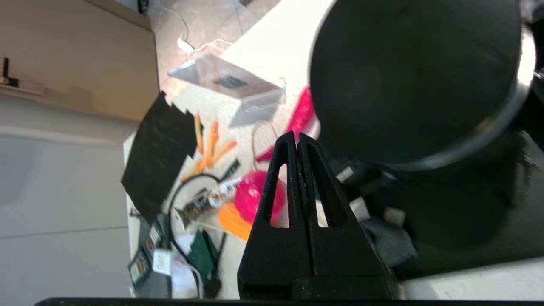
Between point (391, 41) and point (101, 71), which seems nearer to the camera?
point (391, 41)

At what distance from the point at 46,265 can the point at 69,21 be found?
1.74m

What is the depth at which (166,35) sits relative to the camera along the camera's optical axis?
243.3cm

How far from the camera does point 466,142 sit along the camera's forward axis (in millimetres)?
143

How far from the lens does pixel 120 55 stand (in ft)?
7.40

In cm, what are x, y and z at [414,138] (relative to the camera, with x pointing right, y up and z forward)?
(8.1, 1.1, 15.7)

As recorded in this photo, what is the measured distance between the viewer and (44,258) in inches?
52.73

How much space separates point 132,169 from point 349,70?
75.4 centimetres

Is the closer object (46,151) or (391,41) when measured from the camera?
(391,41)

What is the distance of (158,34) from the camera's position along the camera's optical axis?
2.53m

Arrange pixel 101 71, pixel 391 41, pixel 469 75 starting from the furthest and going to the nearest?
pixel 101 71
pixel 391 41
pixel 469 75

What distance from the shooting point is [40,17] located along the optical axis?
186.7 cm

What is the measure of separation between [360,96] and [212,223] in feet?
1.44

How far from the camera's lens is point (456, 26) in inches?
5.71

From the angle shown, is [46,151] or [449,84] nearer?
[449,84]

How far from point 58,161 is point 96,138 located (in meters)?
0.46

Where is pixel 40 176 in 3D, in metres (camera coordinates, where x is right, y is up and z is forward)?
(-1.239, -0.100, 1.445)

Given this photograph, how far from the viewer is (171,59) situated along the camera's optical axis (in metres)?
2.35

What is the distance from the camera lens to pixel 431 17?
0.15 metres

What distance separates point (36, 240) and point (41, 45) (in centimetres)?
130.9

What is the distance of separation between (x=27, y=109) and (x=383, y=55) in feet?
7.36

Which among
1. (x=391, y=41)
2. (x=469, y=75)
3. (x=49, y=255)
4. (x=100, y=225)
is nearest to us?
(x=469, y=75)

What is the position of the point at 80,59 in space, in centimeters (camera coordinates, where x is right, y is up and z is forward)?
(-140.4, 71.7, 198.5)
